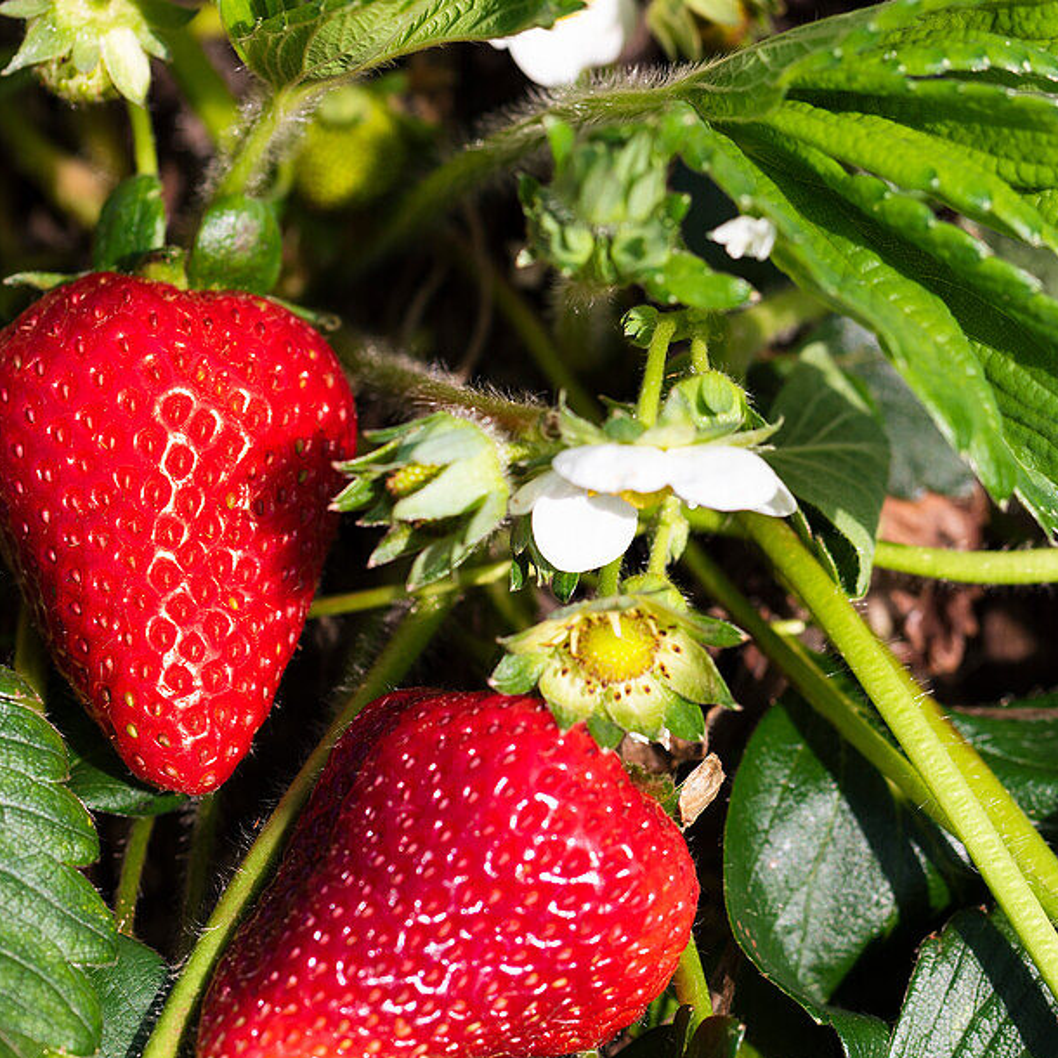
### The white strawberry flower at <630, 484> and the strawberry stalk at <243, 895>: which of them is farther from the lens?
strawberry stalk

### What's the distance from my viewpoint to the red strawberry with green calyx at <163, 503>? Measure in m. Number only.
0.184

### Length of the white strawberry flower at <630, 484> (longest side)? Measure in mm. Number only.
21

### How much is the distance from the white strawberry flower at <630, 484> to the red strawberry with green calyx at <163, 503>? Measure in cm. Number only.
4.4

